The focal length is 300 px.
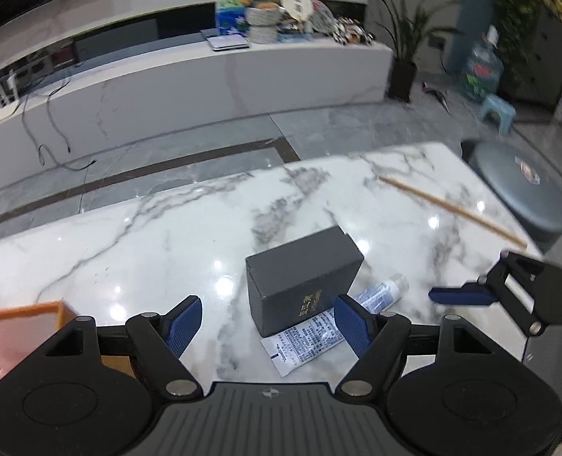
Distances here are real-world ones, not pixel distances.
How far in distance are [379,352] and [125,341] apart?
0.259 feet

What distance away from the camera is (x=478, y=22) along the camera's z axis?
132.8 centimetres

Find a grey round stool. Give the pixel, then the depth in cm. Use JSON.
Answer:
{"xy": [525, 191], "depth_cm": 37.4}

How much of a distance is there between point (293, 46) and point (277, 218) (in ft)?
3.402

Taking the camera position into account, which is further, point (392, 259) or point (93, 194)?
point (93, 194)

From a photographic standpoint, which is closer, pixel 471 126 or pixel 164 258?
pixel 164 258

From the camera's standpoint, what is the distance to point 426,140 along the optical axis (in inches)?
46.85

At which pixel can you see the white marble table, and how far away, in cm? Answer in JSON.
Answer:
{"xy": [148, 238], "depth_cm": 28.4}

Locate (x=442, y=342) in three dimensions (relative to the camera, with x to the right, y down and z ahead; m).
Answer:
(0.048, 0.033, 0.074)

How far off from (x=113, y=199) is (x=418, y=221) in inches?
36.20

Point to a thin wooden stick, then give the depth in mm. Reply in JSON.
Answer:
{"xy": [452, 208], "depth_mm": 326}

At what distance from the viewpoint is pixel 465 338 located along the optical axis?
0.079 metres

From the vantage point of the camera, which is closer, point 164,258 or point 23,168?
point 164,258

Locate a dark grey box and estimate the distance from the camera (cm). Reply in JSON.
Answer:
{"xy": [302, 274], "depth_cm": 18.2}

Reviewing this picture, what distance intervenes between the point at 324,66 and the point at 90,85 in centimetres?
94.6

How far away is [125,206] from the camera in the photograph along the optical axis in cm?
31.1

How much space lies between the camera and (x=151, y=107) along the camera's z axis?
3.309 ft

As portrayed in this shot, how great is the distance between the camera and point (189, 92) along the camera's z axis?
1029 millimetres

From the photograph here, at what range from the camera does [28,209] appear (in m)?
0.841

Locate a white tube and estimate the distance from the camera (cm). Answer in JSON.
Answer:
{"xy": [321, 337], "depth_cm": 21.6}

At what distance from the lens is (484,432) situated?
35 millimetres

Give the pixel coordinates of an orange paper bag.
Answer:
[8, 334]

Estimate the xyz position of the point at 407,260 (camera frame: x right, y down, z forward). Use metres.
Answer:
(0.126, 0.032, 0.279)
